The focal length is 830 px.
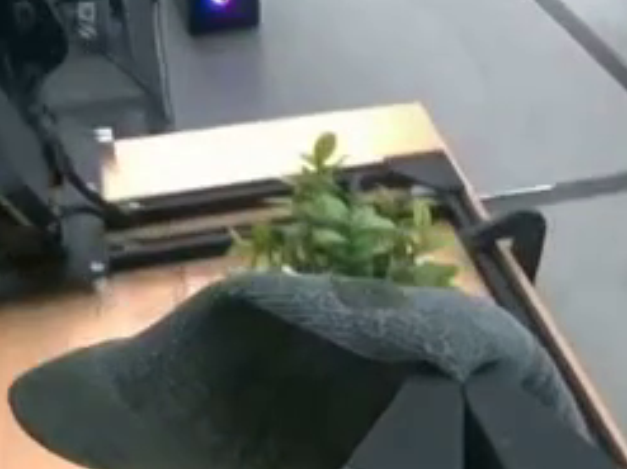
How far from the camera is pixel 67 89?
204.4 cm

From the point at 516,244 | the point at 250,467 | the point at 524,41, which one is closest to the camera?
the point at 250,467

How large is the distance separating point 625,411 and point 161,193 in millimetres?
1199

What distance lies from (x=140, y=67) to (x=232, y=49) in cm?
70.3

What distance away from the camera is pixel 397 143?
827 mm

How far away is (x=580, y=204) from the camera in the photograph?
2.103m

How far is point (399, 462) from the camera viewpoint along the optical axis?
2.91 inches

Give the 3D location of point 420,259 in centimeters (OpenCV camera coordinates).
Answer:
(7.2, 1.7, 54.8)

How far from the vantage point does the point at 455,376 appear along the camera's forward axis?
97 mm

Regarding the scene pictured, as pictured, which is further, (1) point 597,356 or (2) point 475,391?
(1) point 597,356

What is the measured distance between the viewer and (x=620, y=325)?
5.813 ft

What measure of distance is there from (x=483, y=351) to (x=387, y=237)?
1.407ft

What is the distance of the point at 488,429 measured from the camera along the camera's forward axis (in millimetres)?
82

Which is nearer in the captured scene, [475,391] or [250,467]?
[475,391]

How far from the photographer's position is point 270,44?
9.000 feet

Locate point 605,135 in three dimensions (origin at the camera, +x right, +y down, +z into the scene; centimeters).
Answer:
(84.8, -28.6, 233.6)

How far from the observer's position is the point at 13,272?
67.1 cm

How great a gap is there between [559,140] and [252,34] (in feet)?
3.609

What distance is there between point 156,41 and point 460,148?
2.832 feet

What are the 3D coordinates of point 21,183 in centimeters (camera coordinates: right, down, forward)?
(-4.7, -0.8, 13.6)

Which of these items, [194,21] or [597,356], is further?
[194,21]

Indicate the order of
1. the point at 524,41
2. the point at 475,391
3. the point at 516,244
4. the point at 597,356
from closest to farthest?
the point at 475,391 < the point at 516,244 < the point at 597,356 < the point at 524,41

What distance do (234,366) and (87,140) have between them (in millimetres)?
713
